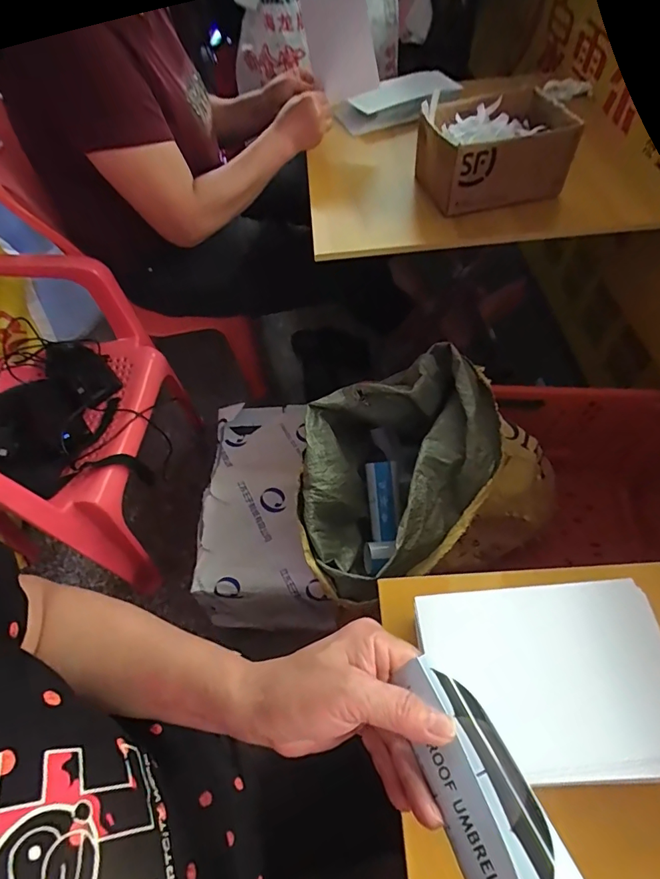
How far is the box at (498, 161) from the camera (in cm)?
75.4
